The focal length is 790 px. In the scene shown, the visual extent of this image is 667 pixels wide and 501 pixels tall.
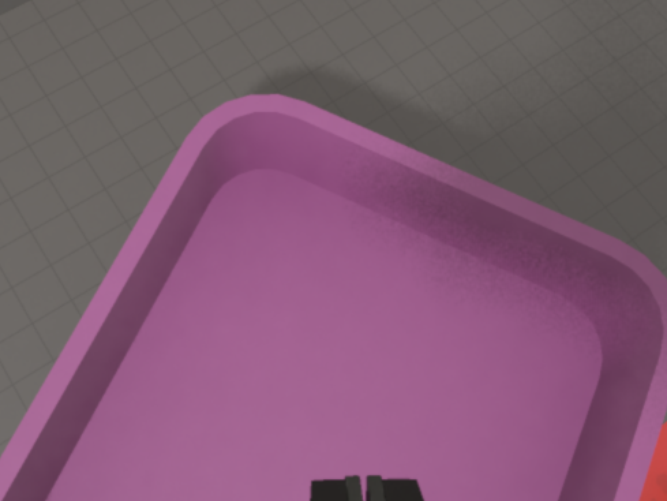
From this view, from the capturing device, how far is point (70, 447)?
0.276m

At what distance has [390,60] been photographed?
0.348 meters

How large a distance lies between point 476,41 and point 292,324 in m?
0.154

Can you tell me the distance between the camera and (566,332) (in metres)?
0.313

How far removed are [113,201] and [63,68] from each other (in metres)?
0.066

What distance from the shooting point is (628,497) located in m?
0.246

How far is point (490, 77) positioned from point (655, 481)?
0.576ft

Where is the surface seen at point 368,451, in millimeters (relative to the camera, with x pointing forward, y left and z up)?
(291, -13, -73)

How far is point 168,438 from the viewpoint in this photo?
0.286m

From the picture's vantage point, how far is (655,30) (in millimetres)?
365

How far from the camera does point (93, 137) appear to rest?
325 mm

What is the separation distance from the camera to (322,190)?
0.322 metres

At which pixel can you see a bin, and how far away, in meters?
[336, 365], 0.300 meters

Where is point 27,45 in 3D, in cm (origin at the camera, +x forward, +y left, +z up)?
(33.5, 13.2, 8.9)
